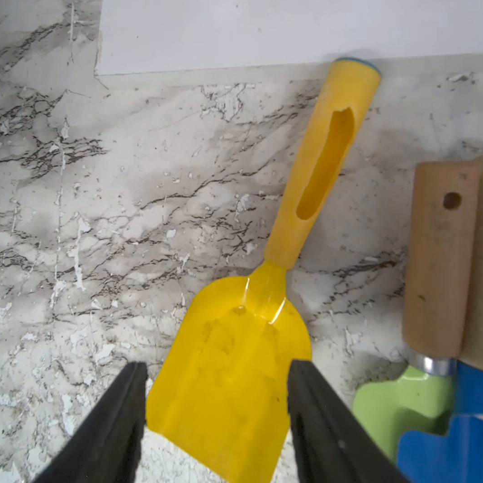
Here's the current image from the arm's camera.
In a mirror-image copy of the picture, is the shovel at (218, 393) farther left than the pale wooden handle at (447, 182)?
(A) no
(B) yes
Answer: A
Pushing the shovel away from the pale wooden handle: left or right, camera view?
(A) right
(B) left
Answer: B
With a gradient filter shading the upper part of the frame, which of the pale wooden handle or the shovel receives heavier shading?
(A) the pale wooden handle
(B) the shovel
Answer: A
